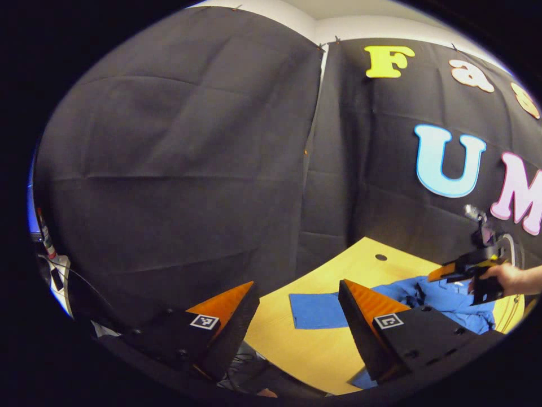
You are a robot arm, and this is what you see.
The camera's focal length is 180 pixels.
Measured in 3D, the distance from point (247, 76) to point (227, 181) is 50.0cm.
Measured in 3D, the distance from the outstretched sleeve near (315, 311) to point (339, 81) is 109.9cm.
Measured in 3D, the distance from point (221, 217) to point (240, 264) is 27.0cm.
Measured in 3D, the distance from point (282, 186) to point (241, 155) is 25.2cm.
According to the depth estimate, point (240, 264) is 77.2cm from the camera.
